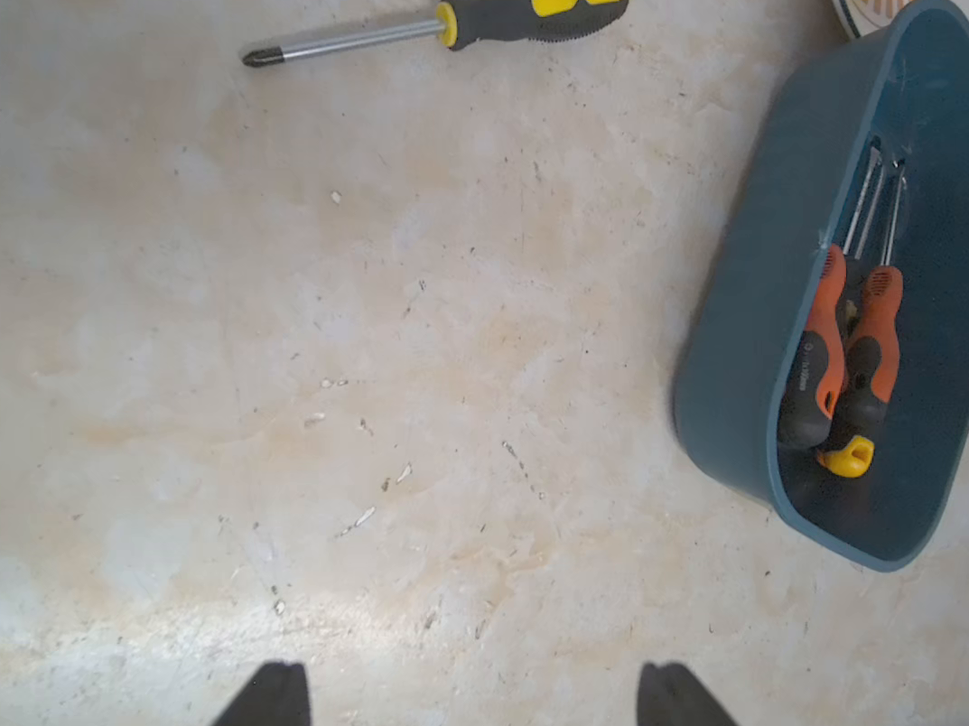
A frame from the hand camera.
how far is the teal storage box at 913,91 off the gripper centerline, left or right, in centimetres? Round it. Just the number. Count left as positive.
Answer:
-25
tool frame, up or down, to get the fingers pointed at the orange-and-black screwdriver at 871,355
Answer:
down
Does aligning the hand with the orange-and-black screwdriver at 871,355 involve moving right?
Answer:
yes
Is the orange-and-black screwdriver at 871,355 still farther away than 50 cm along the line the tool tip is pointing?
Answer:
no
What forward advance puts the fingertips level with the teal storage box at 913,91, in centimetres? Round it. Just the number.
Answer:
29
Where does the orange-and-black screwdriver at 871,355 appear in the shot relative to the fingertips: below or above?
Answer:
above
